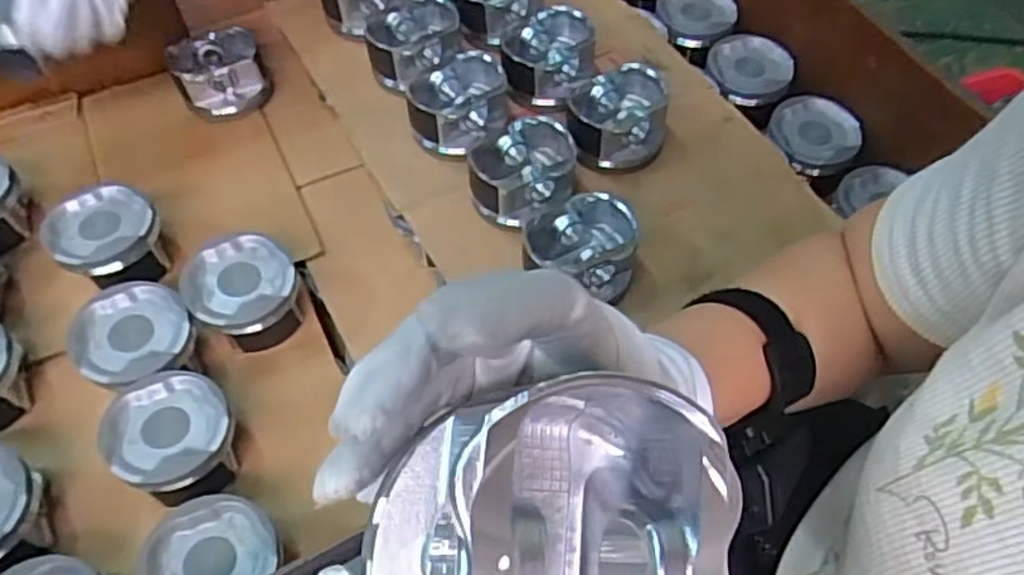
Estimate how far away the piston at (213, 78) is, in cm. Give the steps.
Edge pixels: (177, 87), (263, 59)
Actual size ≈ 10.0 cm
Apparent size = √((263 - 177)² + (87 - 59)²) = 90 px
Focal length ≈ 750 px
Depth = focal length × actual size / apparent size = 750 × 10.0 / 90 = 83.3 cm
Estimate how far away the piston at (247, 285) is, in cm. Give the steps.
Edge pixels: (179, 291), (300, 291)
Actual size ≈ 10.6 cm
Apparent size = 300 - 179 = 121 px
Depth = focal length × actual size / apparent size = 750 × 10.6 / 121 = 65.7 cm
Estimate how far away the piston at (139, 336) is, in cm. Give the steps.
Edge pixels: (68, 337), (196, 336)
Actual size ≈ 10.8 cm
Apparent size = √((196 - 68)² + (337 - 336)²) = 128 px
Depth = focal length × actual size / apparent size = 750 × 10.8 / 128 = 63.3 cm
